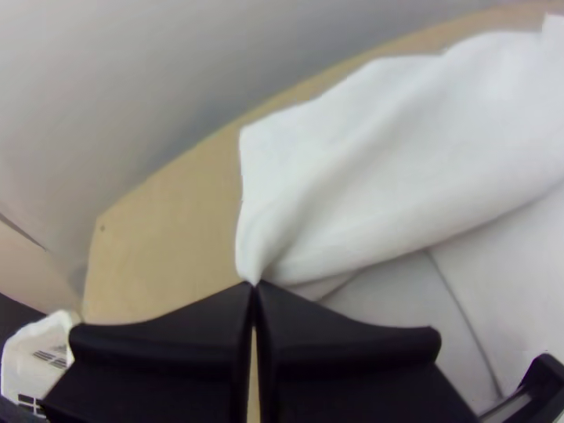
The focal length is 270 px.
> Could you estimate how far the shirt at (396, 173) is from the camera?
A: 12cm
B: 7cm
A
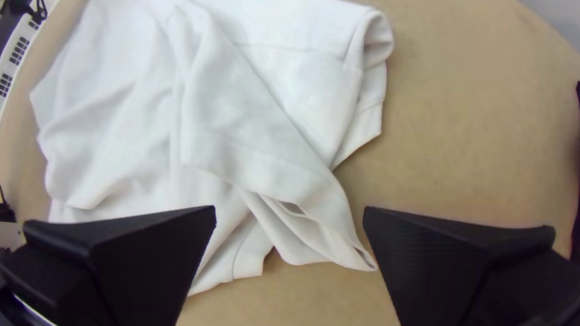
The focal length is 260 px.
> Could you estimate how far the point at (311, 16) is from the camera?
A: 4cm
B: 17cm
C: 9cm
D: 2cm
B
